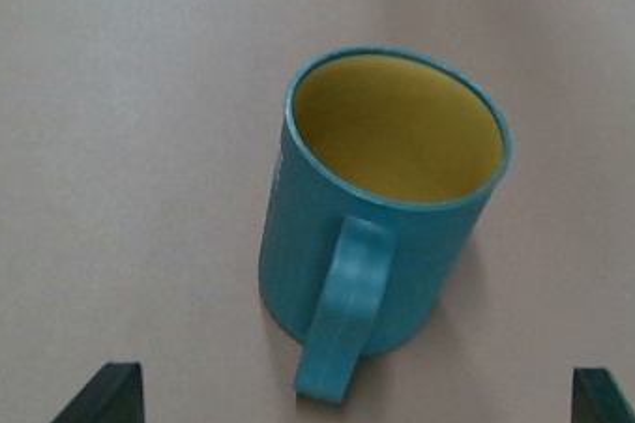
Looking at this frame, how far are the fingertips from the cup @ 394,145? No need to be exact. 14 centimetres
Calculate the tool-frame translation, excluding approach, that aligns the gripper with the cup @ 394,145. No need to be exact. right 1 centimetre, then up 3 centimetres
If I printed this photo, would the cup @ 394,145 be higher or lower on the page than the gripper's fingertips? higher
